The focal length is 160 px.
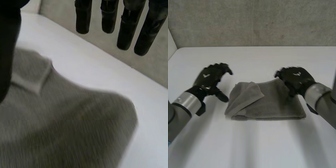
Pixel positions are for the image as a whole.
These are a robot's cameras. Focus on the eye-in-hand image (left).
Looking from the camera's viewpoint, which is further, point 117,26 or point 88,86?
point 117,26

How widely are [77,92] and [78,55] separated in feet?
0.783

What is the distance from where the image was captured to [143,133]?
0.331 metres

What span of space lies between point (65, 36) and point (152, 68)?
0.387 m

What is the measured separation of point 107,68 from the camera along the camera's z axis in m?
0.547

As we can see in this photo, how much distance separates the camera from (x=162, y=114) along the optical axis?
42.6 cm

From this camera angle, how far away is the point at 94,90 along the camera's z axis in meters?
0.377

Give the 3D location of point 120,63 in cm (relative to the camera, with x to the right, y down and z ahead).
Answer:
(15.0, -8.6, 67.0)

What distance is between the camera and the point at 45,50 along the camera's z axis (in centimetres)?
47.9

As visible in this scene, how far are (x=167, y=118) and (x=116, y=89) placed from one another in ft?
0.498

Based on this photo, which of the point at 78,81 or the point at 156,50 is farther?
the point at 156,50

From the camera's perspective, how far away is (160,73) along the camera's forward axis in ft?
2.047

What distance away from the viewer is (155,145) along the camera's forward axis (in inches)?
12.55

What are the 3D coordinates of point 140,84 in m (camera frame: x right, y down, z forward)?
(0.189, 0.002, 0.541)

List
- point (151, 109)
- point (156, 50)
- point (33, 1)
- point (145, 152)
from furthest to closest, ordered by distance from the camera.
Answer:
1. point (33, 1)
2. point (156, 50)
3. point (151, 109)
4. point (145, 152)

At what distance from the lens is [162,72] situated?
620 mm

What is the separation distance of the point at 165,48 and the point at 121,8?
0.239 metres
